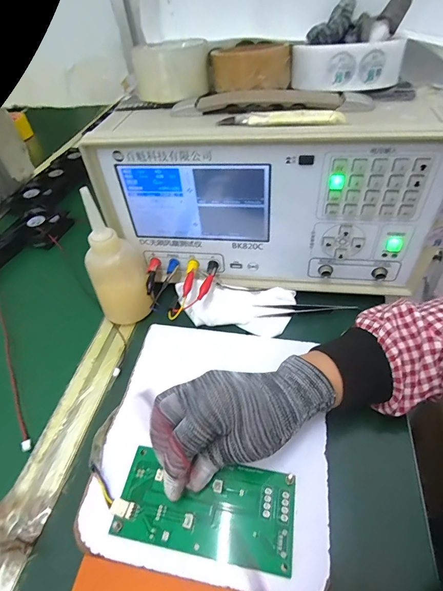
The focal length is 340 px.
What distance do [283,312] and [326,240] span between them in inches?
3.78

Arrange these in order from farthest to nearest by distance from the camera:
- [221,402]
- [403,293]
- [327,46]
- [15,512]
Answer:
[403,293]
[327,46]
[15,512]
[221,402]

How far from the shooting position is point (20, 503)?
28.2 centimetres

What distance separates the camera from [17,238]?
53.9cm

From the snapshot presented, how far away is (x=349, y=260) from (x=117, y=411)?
0.291 metres

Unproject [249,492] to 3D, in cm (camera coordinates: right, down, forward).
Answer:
(2.2, 15.6, 26.6)

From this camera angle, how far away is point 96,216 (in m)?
0.340

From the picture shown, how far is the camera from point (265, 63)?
0.330 metres

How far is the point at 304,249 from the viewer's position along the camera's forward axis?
37.8 cm

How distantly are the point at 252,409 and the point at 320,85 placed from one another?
317 millimetres

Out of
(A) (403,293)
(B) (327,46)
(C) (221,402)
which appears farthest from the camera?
(A) (403,293)

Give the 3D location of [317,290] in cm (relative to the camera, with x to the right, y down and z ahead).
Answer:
(11.7, -0.7, 40.8)

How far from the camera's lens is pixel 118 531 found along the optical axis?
0.827 ft

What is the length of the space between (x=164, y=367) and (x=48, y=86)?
436 mm

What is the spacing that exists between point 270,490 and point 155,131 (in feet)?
1.084

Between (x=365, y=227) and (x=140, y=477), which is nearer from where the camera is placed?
(x=140, y=477)

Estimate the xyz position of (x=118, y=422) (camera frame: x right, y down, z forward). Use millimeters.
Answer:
(-97, 119, 315)

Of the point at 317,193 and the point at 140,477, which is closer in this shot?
the point at 140,477

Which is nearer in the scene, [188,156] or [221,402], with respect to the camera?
[221,402]

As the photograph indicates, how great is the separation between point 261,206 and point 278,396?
7.60 inches

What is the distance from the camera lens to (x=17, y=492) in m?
0.291

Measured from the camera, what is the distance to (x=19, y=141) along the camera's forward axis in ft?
2.223

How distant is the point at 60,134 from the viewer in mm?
905
